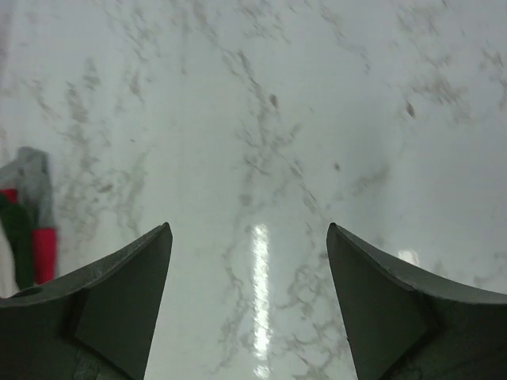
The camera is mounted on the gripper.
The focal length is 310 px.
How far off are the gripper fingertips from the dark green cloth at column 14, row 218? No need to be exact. 37 centimeters from the fingertips.
